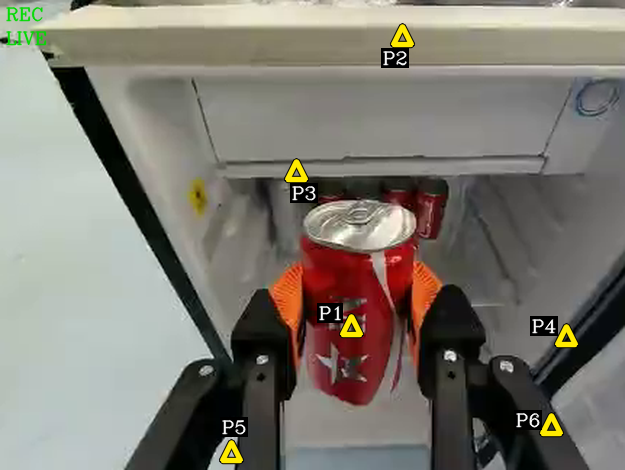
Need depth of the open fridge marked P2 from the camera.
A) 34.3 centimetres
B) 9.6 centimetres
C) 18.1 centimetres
C
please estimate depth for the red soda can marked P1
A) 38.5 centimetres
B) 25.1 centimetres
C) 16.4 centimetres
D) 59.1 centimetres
C
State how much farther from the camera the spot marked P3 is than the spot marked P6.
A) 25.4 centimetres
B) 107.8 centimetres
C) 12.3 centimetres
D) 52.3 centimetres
A
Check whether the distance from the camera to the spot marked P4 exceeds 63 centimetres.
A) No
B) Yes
A
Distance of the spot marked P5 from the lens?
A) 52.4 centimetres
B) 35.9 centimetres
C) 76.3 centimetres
C
